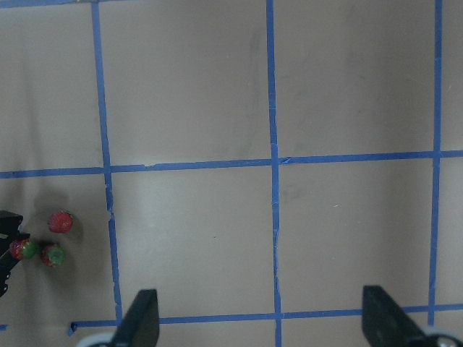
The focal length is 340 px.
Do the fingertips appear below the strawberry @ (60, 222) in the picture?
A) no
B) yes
B) yes

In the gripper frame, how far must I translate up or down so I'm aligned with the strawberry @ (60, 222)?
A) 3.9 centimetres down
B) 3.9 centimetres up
A) 3.9 centimetres down

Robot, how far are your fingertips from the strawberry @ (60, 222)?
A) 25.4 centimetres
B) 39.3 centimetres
B) 39.3 centimetres

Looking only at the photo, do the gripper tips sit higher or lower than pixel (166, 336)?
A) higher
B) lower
A) higher

